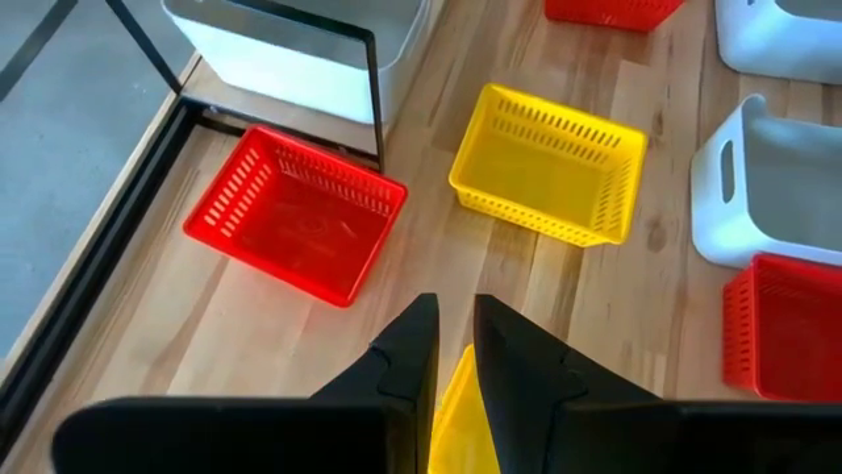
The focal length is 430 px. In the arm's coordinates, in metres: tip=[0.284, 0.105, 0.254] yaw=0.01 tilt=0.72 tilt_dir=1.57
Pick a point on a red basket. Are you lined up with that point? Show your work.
Red basket: pixel (782, 298)
Going straight down, the gripper lands at: (434, 378)
Offset right in the image ≈ 0.317 m
Offset up in the image ≈ 0.067 m
Image right, in the arm's axes = (cos(yaw), sin(yaw)) = (cos(0.01), sin(0.01)) = (1.000, 0.010)
Image up, in the arm's axes = (-sin(yaw), cos(yaw)) = (-0.010, 1.000)
Move = offset right × image right + offset up × image up = 0.317 × (1.000, 0.010) + 0.067 × (-0.010, 1.000) = (0.316, 0.070) m
New position = tip + move = (0.284, 0.105) + (0.316, 0.070) = (0.600, 0.175) m
Length of the move = √(0.316² + 0.070²) = 0.324 m
Lined up (within 0.02 m)? 0.324 ≥ 0.02, so no
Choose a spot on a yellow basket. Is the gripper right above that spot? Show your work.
Yellow basket: pixel (545, 173)
Going straight down, the gripper lands at: (434, 378)
Offset right in the image ≈ 0.112 m
Offset up in the image ≈ 0.194 m
Image right, in the arm's axes = (cos(yaw), sin(yaw)) = (cos(0.01), sin(0.01)) = (1.000, 0.010)
Image up, in the arm's axes = (-sin(yaw), cos(yaw)) = (-0.010, 1.000)
Move = offset right × image right + offset up × image up = 0.112 × (1.000, 0.010) + 0.194 × (-0.010, 1.000) = (0.110, 0.195) m
New position = tip + move = (0.284, 0.105) + (0.110, 0.195) = (0.394, 0.300) m
Length of the move = √(0.110² + 0.195²) = 0.224 m
Lined up (within 0.02 m)? 0.224 ≥ 0.02, so no
